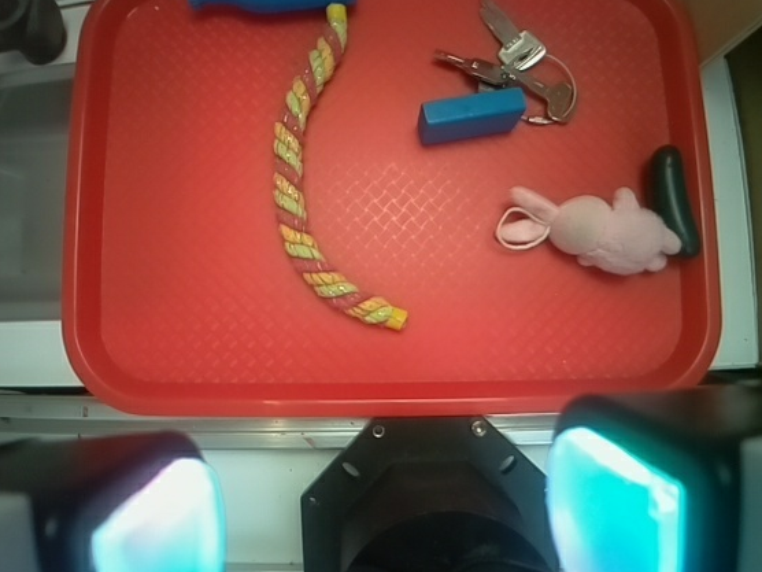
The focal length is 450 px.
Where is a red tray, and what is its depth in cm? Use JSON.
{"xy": [387, 380], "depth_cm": 28.2}
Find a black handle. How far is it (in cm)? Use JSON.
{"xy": [673, 198], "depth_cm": 27.0}
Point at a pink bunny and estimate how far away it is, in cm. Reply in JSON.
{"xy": [598, 229], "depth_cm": 25.6}
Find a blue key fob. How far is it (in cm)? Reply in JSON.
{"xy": [470, 117], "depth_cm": 26.2}
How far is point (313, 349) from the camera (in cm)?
28.2
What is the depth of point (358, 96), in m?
0.291
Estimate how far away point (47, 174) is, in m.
0.290
